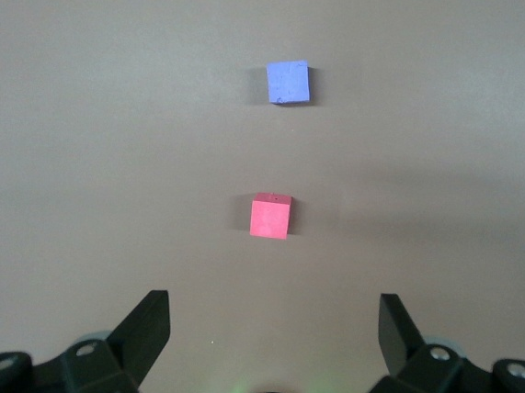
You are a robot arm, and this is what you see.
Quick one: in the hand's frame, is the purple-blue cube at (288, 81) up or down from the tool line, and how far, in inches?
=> up: 7.0 in
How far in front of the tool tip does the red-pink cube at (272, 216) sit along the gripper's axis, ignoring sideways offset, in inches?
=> 16.1 in
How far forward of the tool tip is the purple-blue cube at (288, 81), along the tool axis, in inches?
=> 15.4 in
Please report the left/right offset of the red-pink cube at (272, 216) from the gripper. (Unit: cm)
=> left: 3.0 cm
